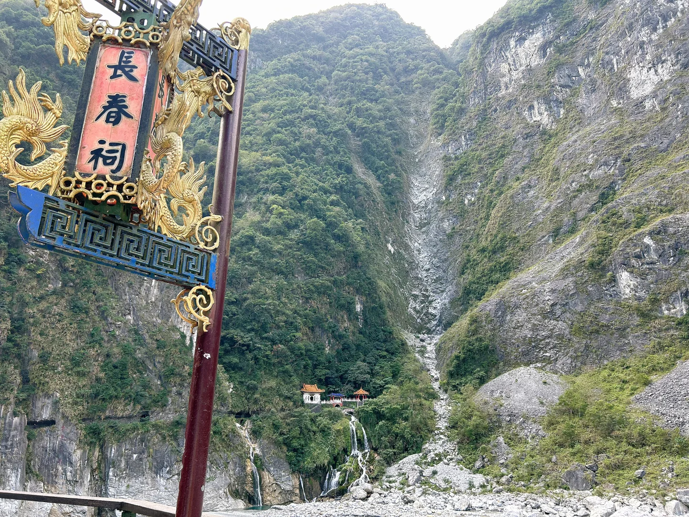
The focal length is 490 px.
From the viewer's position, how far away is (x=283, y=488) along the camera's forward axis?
21.5 m

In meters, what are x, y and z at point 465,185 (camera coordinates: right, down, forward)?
(11.12, -6.69, 45.19)

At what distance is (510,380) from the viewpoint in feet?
83.4

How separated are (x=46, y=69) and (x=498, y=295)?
34.3m

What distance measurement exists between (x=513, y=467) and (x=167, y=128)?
2069cm

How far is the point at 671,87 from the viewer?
33000 mm

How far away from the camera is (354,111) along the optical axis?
55.5 m

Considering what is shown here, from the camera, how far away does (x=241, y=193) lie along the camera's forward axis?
3859 cm

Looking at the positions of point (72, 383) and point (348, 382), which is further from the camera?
point (348, 382)

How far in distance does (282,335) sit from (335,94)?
3901 centimetres

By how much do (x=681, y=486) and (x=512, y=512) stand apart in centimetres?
550

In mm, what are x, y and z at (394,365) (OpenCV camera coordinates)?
(3099, 6722, 30844)

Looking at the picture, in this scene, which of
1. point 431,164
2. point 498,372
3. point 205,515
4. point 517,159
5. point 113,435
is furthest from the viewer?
point 431,164

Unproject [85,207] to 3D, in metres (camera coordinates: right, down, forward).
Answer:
(-1.64, -0.32, 3.13)

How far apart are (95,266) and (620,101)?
3646cm

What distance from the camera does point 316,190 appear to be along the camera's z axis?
4038 cm

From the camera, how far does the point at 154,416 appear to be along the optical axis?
71.3 feet

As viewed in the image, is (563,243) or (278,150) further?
(278,150)

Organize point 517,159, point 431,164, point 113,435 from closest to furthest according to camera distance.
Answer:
point 113,435 < point 517,159 < point 431,164

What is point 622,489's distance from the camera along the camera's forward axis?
1664cm

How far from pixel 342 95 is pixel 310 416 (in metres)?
43.8

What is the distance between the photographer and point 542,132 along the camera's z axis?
41.3 m

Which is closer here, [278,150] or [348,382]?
[348,382]
